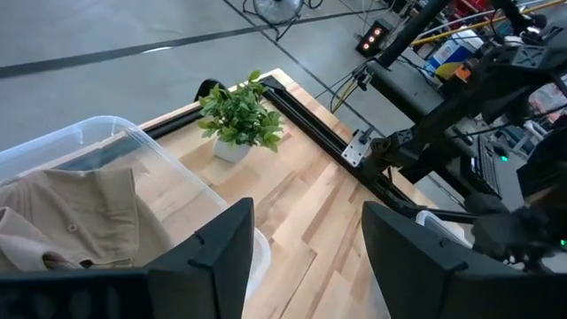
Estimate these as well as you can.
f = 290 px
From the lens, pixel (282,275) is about 479 millimetres away.
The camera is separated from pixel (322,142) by 757 millimetres.
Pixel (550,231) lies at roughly 370 millimetres from the camera.
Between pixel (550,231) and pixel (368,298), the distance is 302 millimetres.
